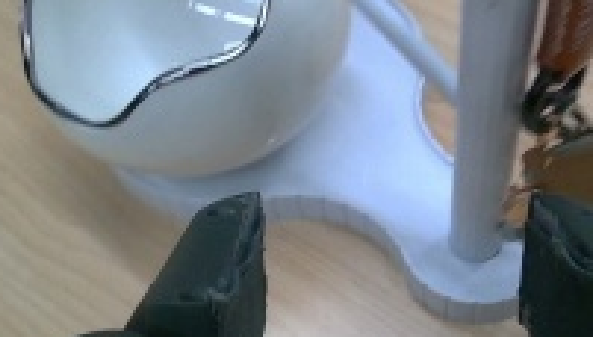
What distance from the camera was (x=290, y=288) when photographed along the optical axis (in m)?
0.254

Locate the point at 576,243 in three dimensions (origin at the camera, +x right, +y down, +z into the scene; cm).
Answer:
(3.8, 1.0, 8.3)

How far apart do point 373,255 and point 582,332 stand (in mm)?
180

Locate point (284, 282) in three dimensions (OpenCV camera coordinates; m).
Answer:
(-0.004, 0.046, 0.256)

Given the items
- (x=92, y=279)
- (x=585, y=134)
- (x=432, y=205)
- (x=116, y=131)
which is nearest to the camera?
(x=585, y=134)

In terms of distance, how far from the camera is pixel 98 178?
1.023ft

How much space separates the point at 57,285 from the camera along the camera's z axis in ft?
0.902

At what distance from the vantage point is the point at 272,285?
0.843 feet

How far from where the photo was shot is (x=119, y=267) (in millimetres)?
275

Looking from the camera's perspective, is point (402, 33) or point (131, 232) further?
point (131, 232)

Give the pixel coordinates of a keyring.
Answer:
[576,158]

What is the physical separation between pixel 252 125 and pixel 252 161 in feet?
0.084

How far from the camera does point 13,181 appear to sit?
1.052ft

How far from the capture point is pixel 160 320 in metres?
0.071

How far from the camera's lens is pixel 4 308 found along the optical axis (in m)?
0.272

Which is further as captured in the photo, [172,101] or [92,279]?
[92,279]

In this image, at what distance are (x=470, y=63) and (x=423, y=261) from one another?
9.0cm

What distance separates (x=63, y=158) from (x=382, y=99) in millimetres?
159
